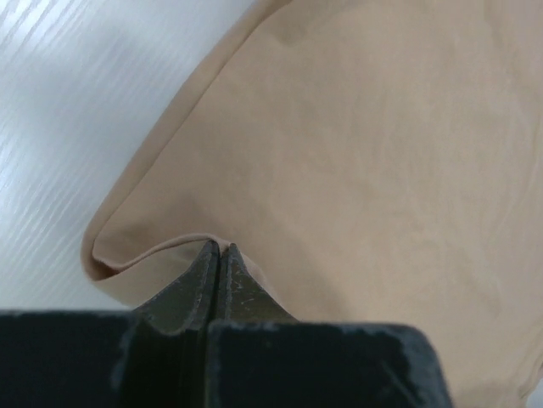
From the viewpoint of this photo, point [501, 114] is 31.9 cm away.
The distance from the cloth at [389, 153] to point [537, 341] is 41.5 cm.
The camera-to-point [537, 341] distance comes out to 51.0 cm.
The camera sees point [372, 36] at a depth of 23.6 cm.
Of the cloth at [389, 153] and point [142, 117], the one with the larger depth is the cloth at [389, 153].
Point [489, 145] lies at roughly 32.5 cm from the camera.
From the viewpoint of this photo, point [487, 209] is 35.6 cm away.
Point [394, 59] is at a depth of 25.0 cm.
